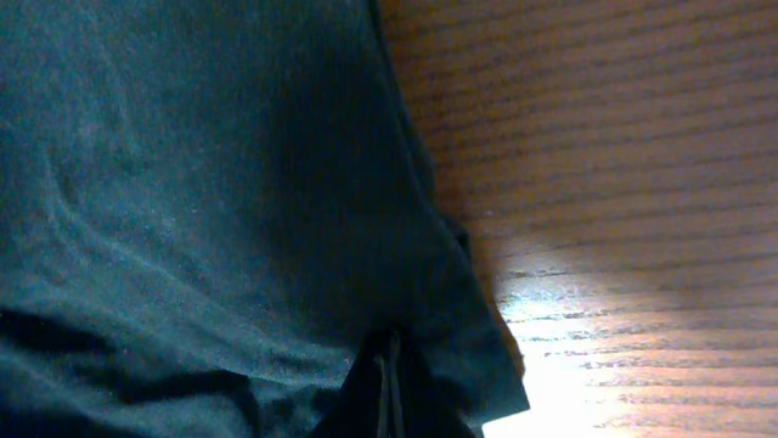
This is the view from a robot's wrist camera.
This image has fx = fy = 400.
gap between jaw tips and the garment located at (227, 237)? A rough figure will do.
Approx. 5 cm.

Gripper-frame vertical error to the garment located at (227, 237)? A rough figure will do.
Up by 3 cm.

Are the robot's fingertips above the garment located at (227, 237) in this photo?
No.

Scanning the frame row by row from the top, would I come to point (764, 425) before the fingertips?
No.

